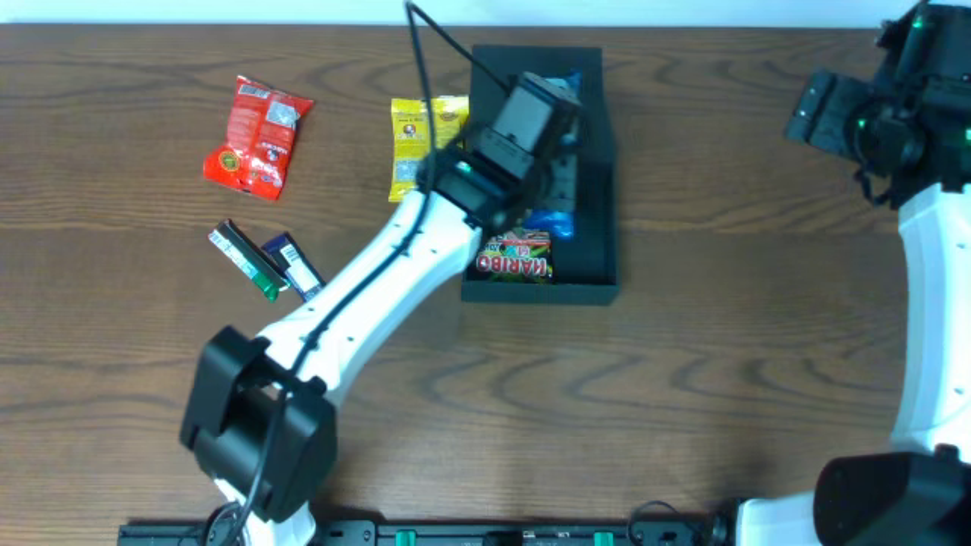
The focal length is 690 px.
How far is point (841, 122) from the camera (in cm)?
62.9
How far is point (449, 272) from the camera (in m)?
0.539
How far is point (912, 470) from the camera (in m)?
0.391
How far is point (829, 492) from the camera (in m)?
0.482
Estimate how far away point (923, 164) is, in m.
0.465
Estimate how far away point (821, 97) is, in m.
0.645
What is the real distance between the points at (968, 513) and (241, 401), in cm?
48.5
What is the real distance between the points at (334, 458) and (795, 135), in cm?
51.3
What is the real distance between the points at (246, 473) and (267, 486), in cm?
1.7
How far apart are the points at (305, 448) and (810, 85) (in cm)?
54.5
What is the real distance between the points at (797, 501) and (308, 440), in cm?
40.9
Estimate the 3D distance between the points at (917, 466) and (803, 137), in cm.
36.7
